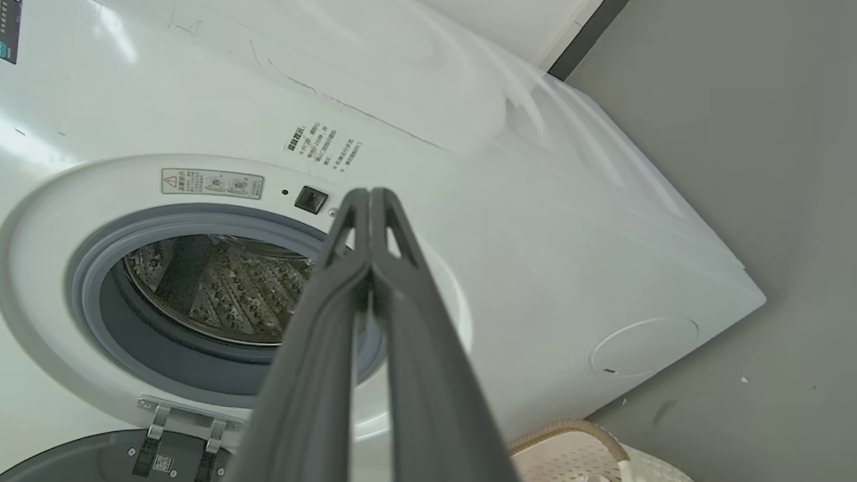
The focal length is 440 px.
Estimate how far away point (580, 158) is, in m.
0.49
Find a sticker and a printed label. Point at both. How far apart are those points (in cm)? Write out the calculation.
Sticker: at (183, 182), depth ≈ 35.9 cm
Printed label: at (321, 144), depth ≈ 31.3 cm
Difference across the image ≈ 12.1 cm
Depth difference = 35.9 - 31.3 = 4.6 cm
Straight-line distance = √(difference across the image² + depth difference²) = √(12.1² + 4.6²) = 12.9 cm
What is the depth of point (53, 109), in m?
0.30
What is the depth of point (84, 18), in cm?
26.3
